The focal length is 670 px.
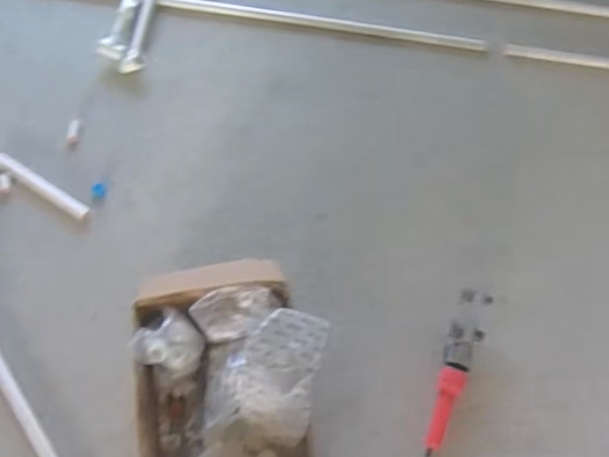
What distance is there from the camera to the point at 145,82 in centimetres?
170.5

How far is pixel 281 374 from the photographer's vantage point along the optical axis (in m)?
1.215

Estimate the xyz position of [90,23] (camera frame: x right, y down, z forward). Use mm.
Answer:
(-552, -528, 1724)

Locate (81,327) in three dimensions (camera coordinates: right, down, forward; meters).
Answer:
(-0.489, 0.217, 1.488)

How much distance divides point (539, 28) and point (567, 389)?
0.929 metres

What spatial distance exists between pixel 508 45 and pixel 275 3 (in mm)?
641

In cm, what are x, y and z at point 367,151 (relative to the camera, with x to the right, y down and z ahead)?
(15.3, -18.9, 164.2)

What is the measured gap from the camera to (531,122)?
166.6 centimetres

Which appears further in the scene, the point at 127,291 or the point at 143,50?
the point at 143,50

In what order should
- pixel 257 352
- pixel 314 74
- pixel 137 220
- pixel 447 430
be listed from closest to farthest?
pixel 257 352 → pixel 447 430 → pixel 137 220 → pixel 314 74

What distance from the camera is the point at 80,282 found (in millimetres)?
1527

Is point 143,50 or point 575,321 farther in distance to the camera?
point 143,50

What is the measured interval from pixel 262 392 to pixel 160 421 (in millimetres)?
253

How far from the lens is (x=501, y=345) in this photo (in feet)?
4.912

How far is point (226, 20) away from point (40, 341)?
0.938 metres

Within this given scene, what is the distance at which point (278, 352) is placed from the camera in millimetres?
1223

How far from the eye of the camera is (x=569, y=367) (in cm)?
148.2

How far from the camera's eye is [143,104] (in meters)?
1.689

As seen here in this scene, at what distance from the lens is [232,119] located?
170.9cm

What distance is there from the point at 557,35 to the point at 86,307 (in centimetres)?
136.6

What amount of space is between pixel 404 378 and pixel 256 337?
16.82 inches

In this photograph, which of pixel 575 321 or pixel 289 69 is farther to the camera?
pixel 289 69

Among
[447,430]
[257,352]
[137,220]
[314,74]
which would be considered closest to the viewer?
[257,352]
